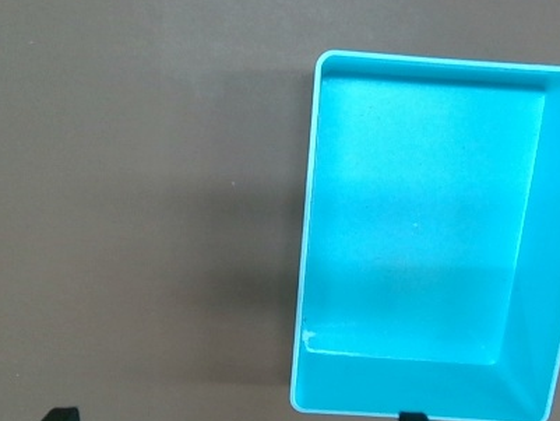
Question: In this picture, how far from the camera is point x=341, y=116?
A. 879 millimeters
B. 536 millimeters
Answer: B.

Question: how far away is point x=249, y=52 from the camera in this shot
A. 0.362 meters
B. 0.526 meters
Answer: B.

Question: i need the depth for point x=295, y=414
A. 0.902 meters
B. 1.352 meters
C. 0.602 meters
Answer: C.

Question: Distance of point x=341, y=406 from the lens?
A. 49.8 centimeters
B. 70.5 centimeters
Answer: A.

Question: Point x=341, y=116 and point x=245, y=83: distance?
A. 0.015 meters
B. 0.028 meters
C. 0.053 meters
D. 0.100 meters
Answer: D.

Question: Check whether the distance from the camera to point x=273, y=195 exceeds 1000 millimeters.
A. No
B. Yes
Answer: A.

